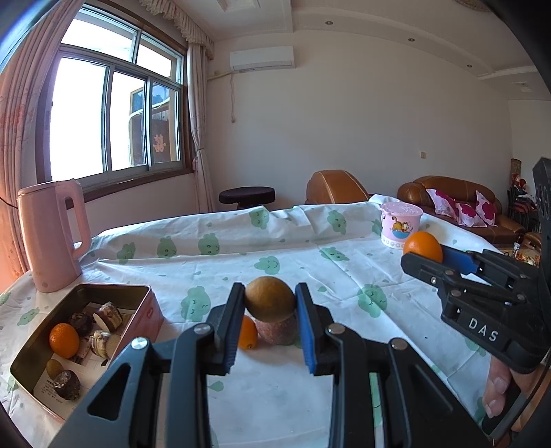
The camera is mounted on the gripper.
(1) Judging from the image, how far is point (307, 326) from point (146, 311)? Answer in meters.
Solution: about 0.193 meters
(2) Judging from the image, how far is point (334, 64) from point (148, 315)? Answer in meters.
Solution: about 2.924 meters
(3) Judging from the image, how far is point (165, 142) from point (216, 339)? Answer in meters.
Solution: about 2.306 meters
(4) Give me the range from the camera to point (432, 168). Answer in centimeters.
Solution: about 214.6 centimeters
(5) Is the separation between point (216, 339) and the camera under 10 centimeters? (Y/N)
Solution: Y
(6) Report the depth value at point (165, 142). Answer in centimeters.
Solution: about 185.1 centimeters
